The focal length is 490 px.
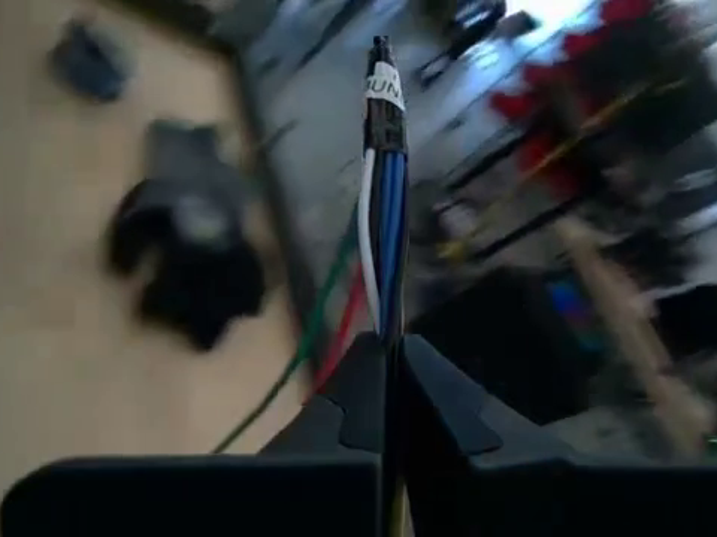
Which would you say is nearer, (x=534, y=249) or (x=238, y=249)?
(x=238, y=249)

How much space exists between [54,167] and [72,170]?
1.3 cm

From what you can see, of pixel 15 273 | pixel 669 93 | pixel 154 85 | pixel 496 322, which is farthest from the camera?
pixel 669 93

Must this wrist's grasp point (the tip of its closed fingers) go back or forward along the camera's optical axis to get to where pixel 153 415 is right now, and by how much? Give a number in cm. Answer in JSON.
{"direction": "forward", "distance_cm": 22.9}

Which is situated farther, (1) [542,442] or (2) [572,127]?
(2) [572,127]

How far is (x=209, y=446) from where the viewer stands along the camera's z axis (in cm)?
36.0

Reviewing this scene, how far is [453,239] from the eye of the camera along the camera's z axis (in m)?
2.84

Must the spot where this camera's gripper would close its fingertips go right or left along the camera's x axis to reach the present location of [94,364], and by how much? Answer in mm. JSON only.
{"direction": "left", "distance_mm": 188}

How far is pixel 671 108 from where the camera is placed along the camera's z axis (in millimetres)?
2801

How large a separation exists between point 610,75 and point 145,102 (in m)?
3.28

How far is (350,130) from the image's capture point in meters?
2.73

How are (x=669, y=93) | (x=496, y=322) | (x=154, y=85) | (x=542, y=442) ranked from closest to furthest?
(x=542, y=442), (x=154, y=85), (x=496, y=322), (x=669, y=93)

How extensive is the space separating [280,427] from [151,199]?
0.731 feet

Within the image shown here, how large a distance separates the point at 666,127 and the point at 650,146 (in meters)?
0.13

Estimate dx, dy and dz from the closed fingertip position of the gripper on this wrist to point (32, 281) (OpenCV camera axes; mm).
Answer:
(-227, -11, 207)

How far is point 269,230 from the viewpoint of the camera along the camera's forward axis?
1.606 feet

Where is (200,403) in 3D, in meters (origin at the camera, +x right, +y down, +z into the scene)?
(-0.123, 0.106, 0.372)

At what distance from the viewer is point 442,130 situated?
12.042 feet

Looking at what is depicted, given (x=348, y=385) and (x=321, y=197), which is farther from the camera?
(x=321, y=197)

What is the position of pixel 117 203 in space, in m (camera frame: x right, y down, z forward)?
(-0.199, -0.054, 0.391)

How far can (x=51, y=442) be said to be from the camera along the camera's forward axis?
11.07 inches

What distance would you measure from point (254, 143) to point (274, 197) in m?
0.09

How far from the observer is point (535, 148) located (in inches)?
127.19

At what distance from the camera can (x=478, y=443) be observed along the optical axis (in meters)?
0.06

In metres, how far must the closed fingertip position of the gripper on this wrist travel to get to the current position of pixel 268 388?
0.34

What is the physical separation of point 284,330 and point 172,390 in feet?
0.45

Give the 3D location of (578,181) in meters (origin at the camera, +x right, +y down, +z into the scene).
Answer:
(1.364, -0.541, 3.036)
